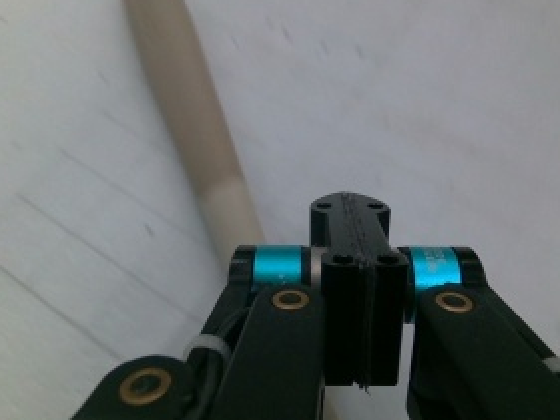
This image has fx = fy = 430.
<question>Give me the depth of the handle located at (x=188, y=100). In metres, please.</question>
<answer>0.156 metres</answer>
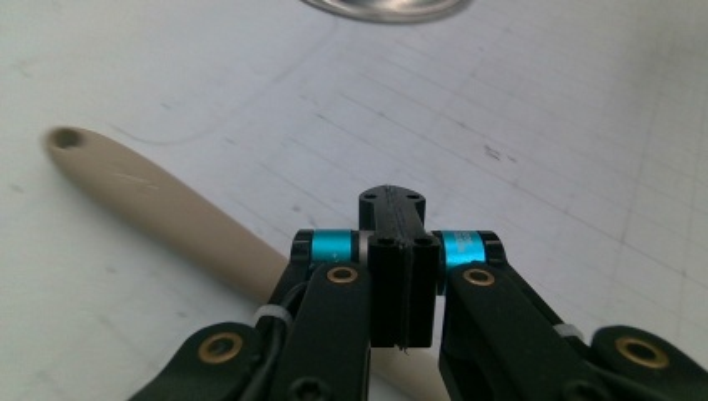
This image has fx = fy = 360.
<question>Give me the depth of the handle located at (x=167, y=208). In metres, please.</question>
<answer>0.132 metres</answer>
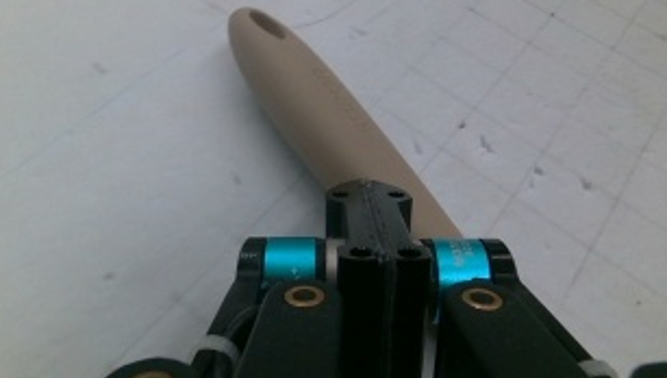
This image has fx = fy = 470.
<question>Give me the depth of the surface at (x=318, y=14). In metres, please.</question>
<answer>0.161 metres</answer>
